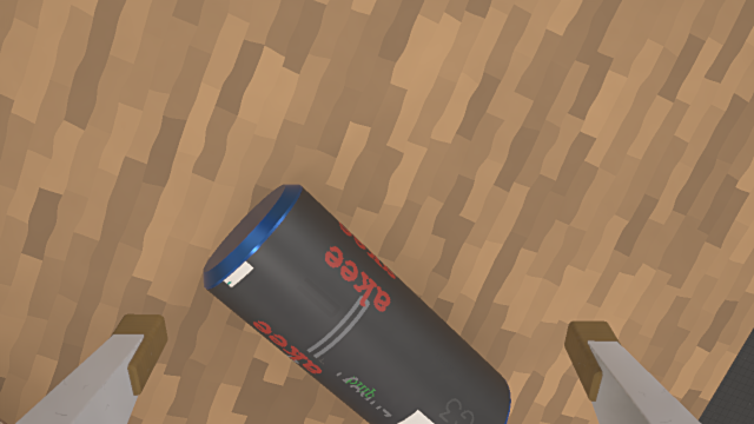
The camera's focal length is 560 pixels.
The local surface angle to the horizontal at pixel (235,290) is 30°.
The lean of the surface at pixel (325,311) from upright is 82°.
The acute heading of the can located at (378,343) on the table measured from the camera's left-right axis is 46°.
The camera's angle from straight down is 17°.
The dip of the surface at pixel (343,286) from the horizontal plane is 32°.
